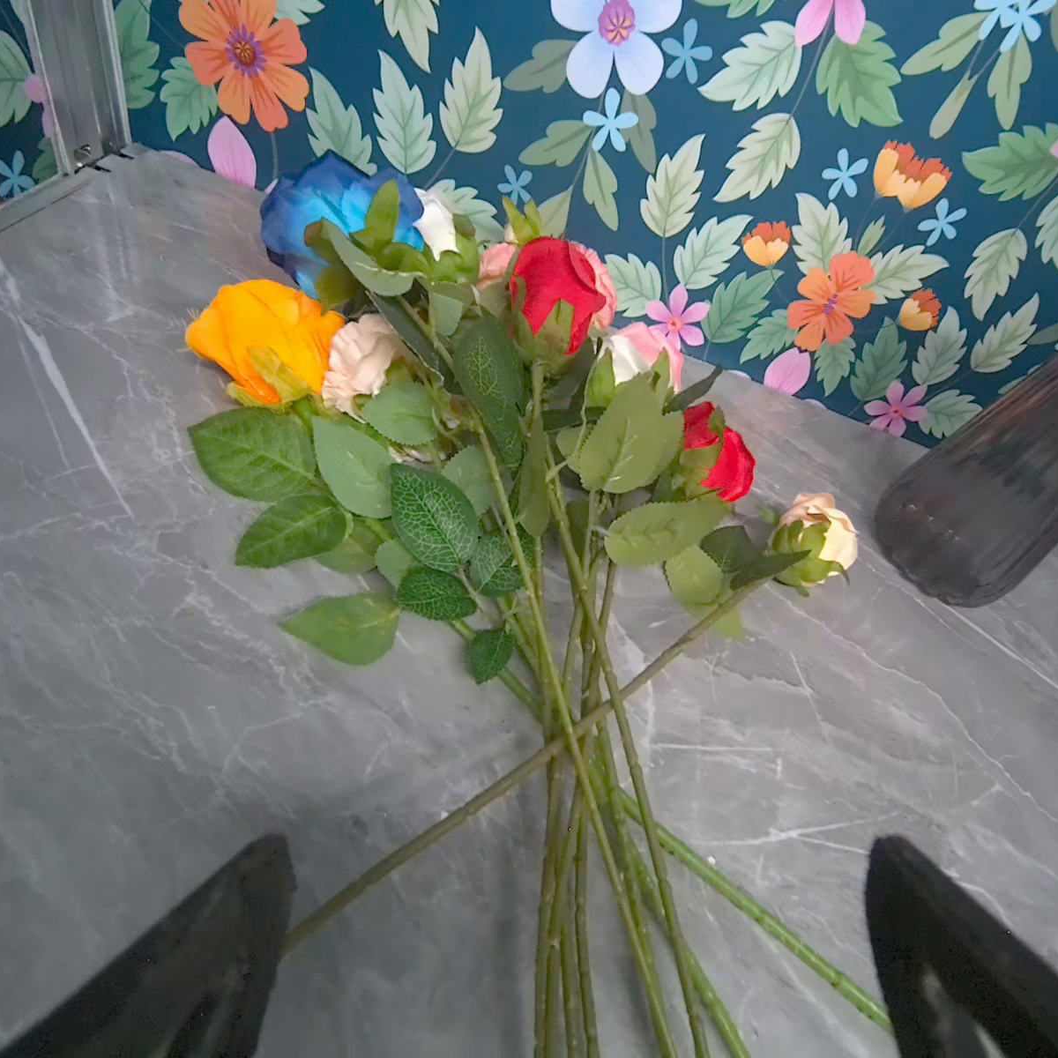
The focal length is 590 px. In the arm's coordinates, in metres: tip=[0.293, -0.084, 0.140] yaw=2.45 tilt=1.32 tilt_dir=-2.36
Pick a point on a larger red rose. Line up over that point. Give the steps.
Larger red rose: at (555, 273)
Going straight down, the gripper lands at: (440, 1031)
Error right in the image ≈ -0.012 m (measured parallel to the ground, though from here the point appears right of the landing spot)
Error up in the image ≈ 0.270 m
Image right, in the arm's axes = (cos(yaw), sin(yaw)) = (cos(2.45), sin(2.45)) = (-0.770, 0.638)
Image up, in the arm's axes = (-sin(yaw), cos(yaw)) = (-0.638, -0.770)
Move = error right × image right + error up × image up = -0.012 × (-0.770, 0.638) + 0.270 × (-0.638, -0.770) = (-0.163, -0.216) m
Target = tip + move = (0.293, -0.084) + (-0.163, -0.216) = (0.130, -0.300) m
Length of the move = √((-0.163)² + (-0.216)²) = 0.271 m
Lined up before moving (within 0.02 m)? 0.271 ≥ 0.02, so no
